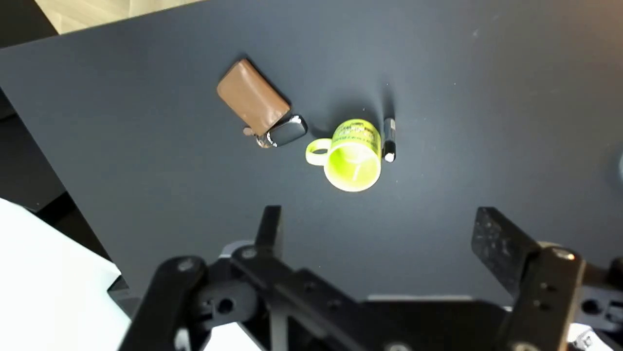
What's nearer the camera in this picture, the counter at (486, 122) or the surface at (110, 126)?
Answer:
The counter at (486, 122) is closest.
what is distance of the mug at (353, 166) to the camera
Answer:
I'd estimate 0.623 m.
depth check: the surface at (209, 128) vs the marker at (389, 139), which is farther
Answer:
Farther: the surface at (209, 128)
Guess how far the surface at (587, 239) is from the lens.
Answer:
It's roughly 0.658 m from the lens.
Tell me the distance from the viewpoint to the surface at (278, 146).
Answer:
It's roughly 0.646 m from the lens.
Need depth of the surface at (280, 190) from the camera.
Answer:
It's about 0.713 m away.
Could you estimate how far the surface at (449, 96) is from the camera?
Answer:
It's about 0.562 m away.
